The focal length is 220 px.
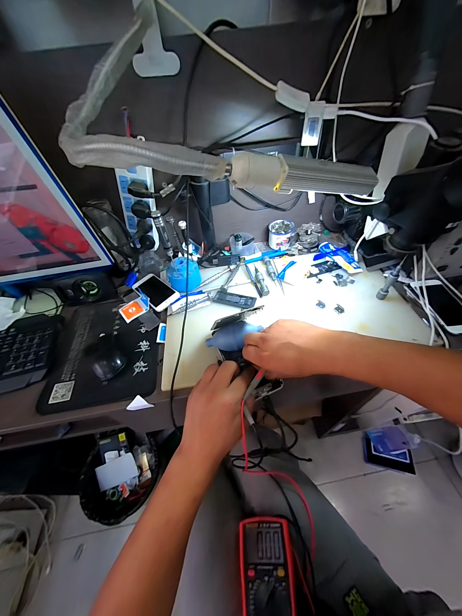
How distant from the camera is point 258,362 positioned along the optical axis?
324 millimetres

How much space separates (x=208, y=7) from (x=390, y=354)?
0.59 metres

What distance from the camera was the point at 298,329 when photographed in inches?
12.75

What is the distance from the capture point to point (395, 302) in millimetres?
460

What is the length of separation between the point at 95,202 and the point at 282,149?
0.41 metres

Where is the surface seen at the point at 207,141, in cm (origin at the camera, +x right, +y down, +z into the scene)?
(-4.7, -33.8, 44.8)

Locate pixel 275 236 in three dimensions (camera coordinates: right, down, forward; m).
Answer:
(0.119, -0.190, 0.588)

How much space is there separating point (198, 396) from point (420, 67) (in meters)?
0.60

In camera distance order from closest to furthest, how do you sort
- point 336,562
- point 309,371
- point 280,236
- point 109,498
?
point 309,371 → point 336,562 → point 280,236 → point 109,498

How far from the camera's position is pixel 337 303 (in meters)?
0.48

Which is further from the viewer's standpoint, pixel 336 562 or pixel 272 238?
pixel 272 238

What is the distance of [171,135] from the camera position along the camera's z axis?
42.3 cm

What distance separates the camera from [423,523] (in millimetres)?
803

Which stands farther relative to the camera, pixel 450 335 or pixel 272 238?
pixel 272 238

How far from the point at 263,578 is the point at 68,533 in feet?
3.18

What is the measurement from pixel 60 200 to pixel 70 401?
355mm

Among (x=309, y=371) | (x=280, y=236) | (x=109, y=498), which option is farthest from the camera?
(x=109, y=498)

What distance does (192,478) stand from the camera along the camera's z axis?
0.908 feet

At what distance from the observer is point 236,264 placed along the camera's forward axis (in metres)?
0.57

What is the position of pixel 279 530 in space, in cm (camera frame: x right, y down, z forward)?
(8.5, 39.1, 38.8)

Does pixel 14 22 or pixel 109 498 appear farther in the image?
pixel 109 498

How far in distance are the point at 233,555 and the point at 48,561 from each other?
892mm

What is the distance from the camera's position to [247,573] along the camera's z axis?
0.36 metres
